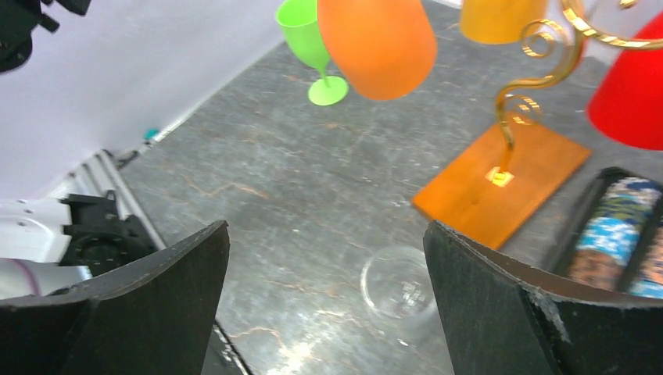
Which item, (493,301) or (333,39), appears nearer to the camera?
(493,301)

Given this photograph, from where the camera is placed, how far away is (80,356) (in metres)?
0.061

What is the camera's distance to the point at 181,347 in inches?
3.96

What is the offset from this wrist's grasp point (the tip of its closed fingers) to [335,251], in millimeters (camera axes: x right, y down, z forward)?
(10, 71, 319)

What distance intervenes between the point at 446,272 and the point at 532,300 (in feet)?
0.169

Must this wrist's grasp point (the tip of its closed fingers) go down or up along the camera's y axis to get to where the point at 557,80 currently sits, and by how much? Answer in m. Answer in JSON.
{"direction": "up", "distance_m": 0.109}

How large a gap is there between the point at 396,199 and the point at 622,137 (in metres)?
0.267

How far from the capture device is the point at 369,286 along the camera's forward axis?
260mm

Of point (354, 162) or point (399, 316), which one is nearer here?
point (399, 316)

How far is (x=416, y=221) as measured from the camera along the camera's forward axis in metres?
0.464

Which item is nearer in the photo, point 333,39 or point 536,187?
point 333,39

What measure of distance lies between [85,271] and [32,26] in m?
0.426

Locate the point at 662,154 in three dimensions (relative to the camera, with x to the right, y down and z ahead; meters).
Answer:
(0.431, -0.045, 0.435)

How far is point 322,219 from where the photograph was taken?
19.63 inches

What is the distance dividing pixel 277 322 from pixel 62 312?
1.344 feet

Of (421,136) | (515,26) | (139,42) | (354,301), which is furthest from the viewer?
(139,42)

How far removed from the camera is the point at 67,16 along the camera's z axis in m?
0.543

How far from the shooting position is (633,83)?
0.242 meters

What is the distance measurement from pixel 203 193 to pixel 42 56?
1.121 ft

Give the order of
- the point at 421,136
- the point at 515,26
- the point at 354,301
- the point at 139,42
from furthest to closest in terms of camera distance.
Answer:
the point at 139,42 > the point at 421,136 > the point at 354,301 > the point at 515,26

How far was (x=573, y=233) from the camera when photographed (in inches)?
14.24

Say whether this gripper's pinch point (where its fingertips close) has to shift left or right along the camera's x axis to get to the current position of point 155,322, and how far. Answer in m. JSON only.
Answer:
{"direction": "left", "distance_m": 0.043}

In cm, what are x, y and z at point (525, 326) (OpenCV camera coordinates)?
(4.2, 3.0, 7.2)

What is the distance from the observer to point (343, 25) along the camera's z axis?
0.234 m

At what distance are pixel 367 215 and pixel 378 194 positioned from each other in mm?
36

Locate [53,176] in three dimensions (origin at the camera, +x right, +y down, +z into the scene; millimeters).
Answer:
(-547, -25, 663)

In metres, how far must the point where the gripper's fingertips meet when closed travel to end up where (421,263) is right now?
0.139
